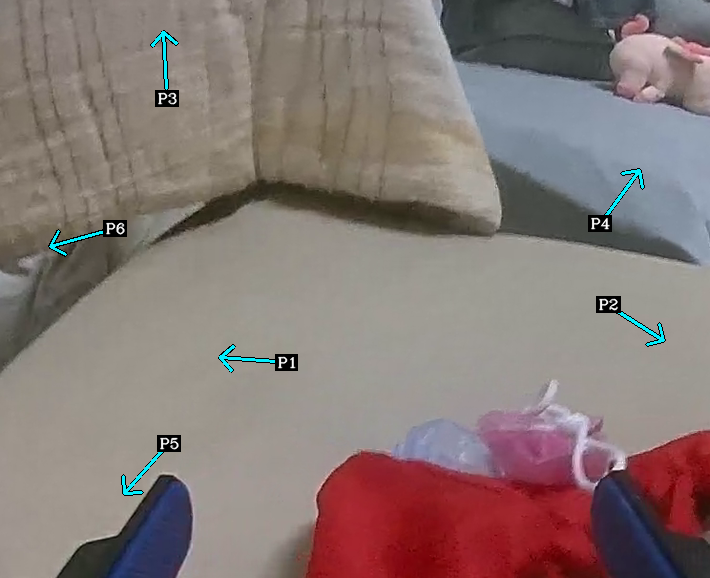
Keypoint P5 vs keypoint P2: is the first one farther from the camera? no
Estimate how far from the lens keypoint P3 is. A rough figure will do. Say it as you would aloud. three hundred thirty-three millimetres
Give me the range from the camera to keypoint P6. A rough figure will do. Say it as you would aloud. three hundred sixty-one millimetres
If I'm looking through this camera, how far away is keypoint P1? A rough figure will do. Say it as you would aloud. three hundred eight millimetres
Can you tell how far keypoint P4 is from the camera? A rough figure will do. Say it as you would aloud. six hundred seventy-seven millimetres
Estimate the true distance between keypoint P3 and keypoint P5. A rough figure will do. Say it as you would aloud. two hundred seventy-two millimetres
